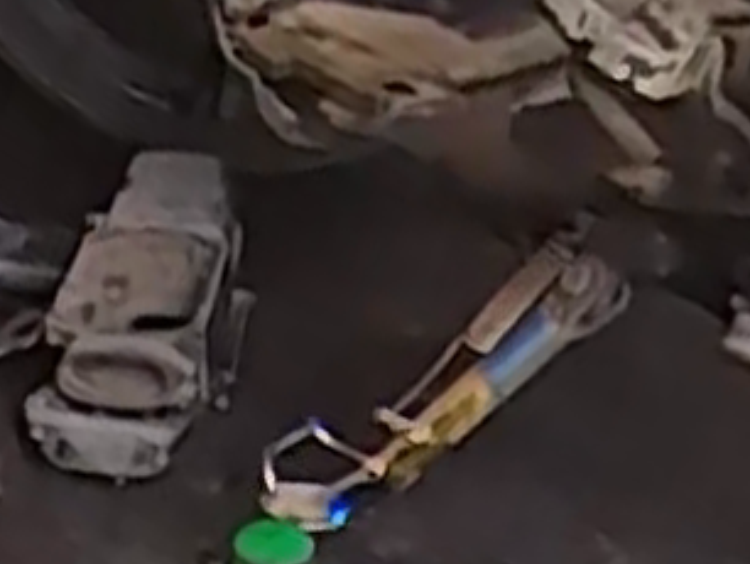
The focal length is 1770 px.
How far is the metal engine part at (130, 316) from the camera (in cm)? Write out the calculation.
Edge pixels: (182, 151), (100, 478)
Actual size ≈ 21.6 cm
Size in pixels = √((182 - 100)² + (478 - 151)²) = 337 px
Depth = focal length · actual size / size in pixels = 1770 · 21.6 / 337 = 113.4 cm
